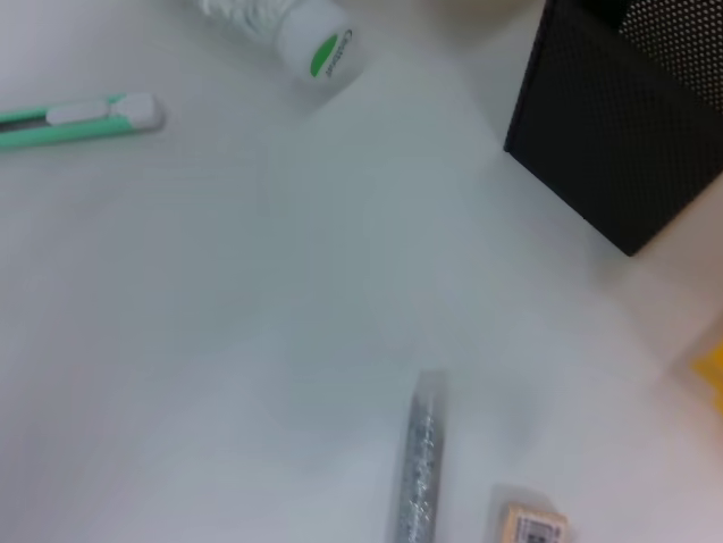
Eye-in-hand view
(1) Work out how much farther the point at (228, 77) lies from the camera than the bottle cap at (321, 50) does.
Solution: 45mm
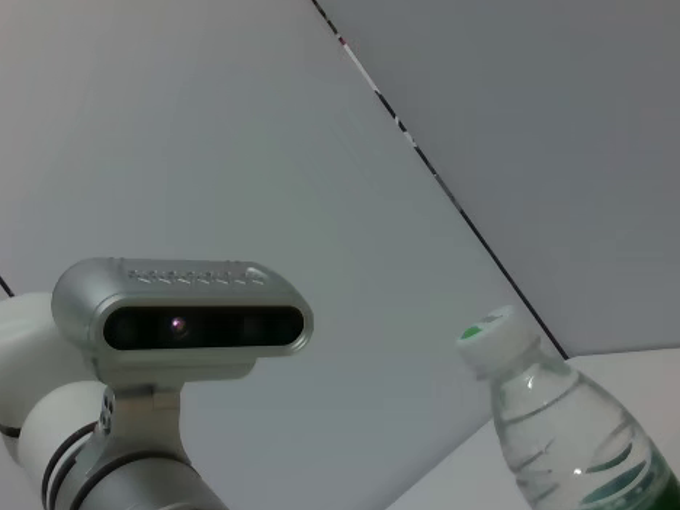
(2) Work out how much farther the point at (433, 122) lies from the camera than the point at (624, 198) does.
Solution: 155mm
